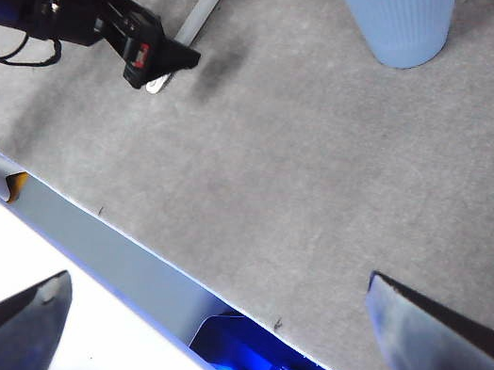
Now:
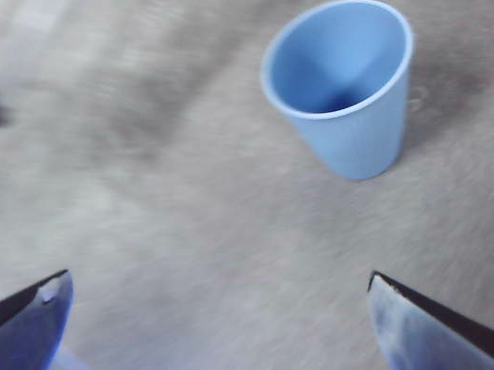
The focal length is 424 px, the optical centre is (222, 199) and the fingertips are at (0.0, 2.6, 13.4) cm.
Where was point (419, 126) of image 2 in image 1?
[466, 16]
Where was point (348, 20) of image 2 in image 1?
out of view
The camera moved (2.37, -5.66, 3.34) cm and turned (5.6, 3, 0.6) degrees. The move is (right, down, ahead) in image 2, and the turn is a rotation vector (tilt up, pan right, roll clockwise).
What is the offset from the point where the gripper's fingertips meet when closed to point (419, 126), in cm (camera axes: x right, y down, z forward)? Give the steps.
In image 1: (466, 16)
Lens distortion: small
Corrected for the turn = (466, 16) rotated by (-5.6, -3, -0.6) degrees = (428, 65)
Parallax in y = 65 - 126 = -61 px
Pixels from centre = 65 - 199 = -134 px
Depth = (focal length * move down - pixels from centre * move ahead) / parallax = (424 * (-5.66) - (-134) * 3.34) / (-61) = (-2399.84 - (-447.56)) / (-61) = -1952.28 / (-61) = 32.0 cm
Right of the camera ~ 14.7 cm
Down from the camera ~ -5.5 cm
Offset = (right, down, depth) - fingertips = (14.7, -5.5, 32.0) - (0.0, 2.6, 13.4) = (14.7, -8.1, 18.6) cm
Would closing now pinch that exact spot? no
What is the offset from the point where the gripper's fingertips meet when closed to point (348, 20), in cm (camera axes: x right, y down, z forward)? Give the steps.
In image 1: out of view, so can't triangulate
Depth ~ 25.8 cm
Right of the camera = (x - centre x) * depth / focal length = (348 - 222) * 25.8 / 424 = 7.7 cm
Down from the camera = (y - centre y) * depth / focal length = (20 - 199) * 25.8 / 424 = -10.9 cm
Offset = (right, down, depth) - fingertips = (7.7, -10.9, 25.8) - (0.0, 2.6, 13.4) = (7.7, -13.5, 12.4) cm
Would closing now pinch that exact spot? no
